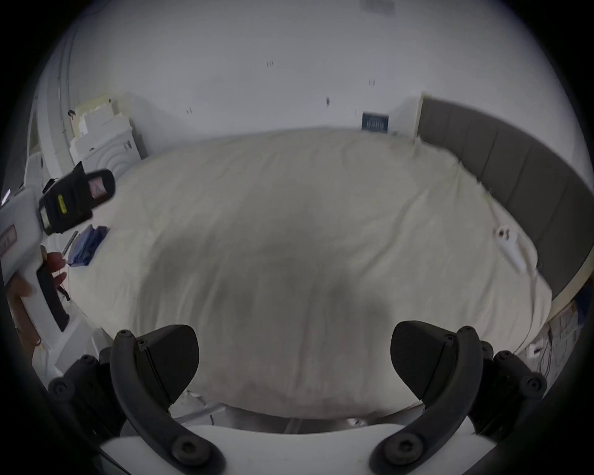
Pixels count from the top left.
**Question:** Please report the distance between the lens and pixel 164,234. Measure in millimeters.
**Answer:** around 288mm

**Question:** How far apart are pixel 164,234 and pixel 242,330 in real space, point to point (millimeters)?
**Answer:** around 258mm

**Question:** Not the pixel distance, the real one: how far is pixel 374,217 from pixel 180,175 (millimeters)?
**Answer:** around 552mm

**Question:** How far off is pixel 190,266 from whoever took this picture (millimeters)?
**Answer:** around 236mm

